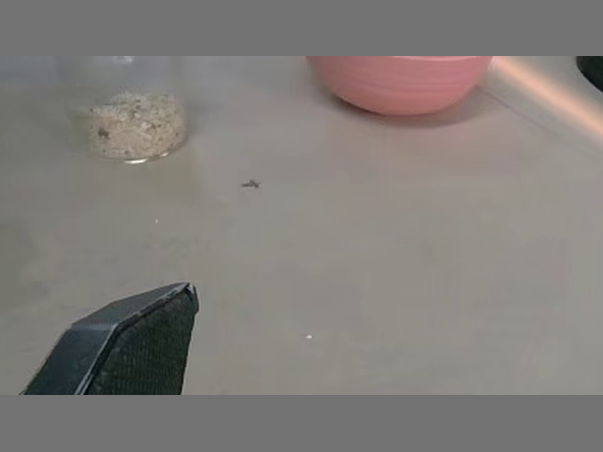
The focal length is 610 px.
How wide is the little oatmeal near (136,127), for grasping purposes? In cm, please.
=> 3.8
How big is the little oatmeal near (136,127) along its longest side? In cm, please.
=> 5.4
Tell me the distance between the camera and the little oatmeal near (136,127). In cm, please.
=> 33.1
